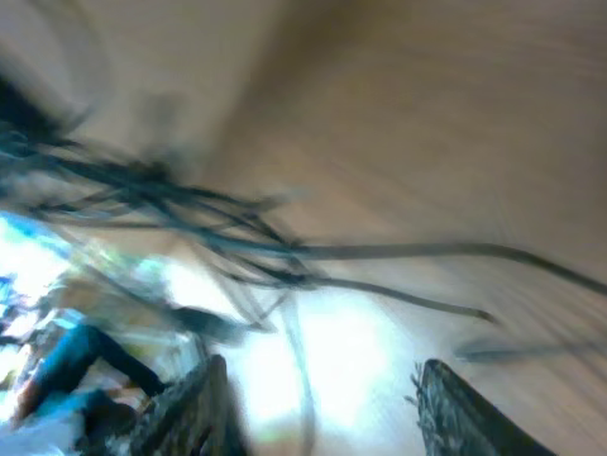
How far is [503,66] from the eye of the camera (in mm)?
338

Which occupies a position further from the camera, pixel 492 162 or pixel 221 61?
pixel 221 61

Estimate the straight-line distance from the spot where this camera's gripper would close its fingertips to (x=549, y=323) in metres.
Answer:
0.219

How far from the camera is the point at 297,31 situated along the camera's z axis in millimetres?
729

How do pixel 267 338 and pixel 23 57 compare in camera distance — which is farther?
pixel 23 57

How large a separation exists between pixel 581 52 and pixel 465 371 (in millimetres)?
246

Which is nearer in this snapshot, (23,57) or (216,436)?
(216,436)

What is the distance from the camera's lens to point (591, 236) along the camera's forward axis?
0.245 m

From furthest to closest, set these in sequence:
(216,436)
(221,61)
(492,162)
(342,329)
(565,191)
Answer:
(221,61), (342,329), (492,162), (565,191), (216,436)

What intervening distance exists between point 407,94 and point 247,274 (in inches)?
13.25

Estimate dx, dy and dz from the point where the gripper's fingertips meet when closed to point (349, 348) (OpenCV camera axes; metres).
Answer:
(0.039, 0.081, 0.297)

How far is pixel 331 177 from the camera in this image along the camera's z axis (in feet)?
1.649

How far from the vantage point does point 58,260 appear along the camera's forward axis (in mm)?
2189

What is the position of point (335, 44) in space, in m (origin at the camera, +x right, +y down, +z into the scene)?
(0.048, -0.268, 0.597)

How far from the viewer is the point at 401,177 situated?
40.1cm

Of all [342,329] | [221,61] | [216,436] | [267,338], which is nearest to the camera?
[216,436]

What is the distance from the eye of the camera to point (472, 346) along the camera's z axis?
11.38 inches

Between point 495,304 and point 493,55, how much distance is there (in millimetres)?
220

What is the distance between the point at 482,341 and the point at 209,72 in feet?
2.342

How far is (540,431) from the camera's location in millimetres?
237

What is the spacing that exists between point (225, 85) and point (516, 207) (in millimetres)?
672

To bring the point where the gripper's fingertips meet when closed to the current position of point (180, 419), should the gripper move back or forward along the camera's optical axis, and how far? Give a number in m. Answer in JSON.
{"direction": "back", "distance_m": 0.028}

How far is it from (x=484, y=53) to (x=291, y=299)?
0.330 metres

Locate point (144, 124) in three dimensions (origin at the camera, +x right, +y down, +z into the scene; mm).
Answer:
(-304, -198, 806)

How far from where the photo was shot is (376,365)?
358mm

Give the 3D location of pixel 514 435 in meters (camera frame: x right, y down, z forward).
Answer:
(0.031, 0.031, 0.059)

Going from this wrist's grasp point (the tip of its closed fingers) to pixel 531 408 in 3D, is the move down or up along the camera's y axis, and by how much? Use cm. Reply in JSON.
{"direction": "down", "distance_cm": 7.7}
